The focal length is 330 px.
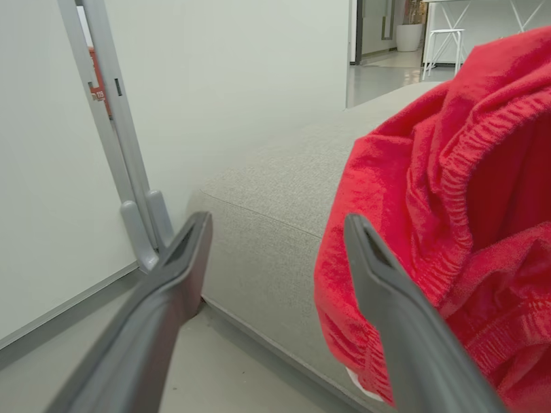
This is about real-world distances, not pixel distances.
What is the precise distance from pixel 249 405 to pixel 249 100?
2.779ft

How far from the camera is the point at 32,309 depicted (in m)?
0.73

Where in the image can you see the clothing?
(512, 229)

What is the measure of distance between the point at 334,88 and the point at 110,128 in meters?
0.95

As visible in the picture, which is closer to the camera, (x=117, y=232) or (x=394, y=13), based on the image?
(x=117, y=232)

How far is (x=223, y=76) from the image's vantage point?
3.163 feet

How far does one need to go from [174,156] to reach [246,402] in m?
0.63

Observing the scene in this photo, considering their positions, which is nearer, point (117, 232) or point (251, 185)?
point (251, 185)

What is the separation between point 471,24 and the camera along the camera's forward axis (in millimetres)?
4021

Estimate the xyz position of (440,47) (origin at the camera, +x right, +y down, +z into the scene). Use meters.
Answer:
(1.984, -1.905, 4.114)

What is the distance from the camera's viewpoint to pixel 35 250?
702 mm

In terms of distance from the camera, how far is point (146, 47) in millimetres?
779

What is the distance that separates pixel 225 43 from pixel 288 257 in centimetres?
71.4

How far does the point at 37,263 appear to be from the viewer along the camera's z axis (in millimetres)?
710

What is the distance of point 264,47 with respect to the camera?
3.467 feet

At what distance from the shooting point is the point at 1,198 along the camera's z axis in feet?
2.07

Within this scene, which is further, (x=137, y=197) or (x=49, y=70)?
(x=137, y=197)

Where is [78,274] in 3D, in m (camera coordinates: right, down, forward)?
(-0.484, 0.168, 0.791)
